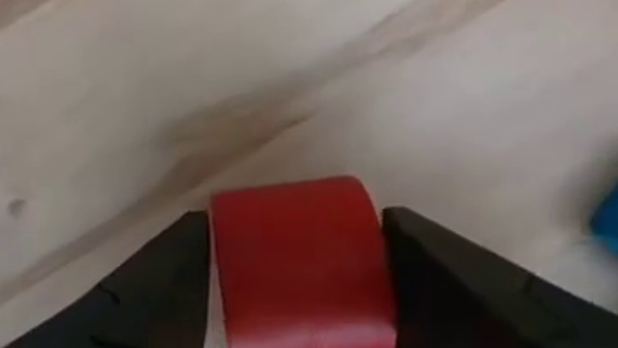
ok so the spot at pixel (242,221) and the spot at pixel (347,167), which one is further away from the camera in this shot -> spot at pixel (347,167)
Let me know the depth of the spot at pixel (11,4). In millimetres, please. -> 103
The spot at pixel (204,51) and the spot at pixel (465,294): which one is nearer to the camera? -> spot at pixel (465,294)
Tell me the distance between the small red block seen at (302,277) and the spot at pixel (347,167). In millimetres, please. -> 32
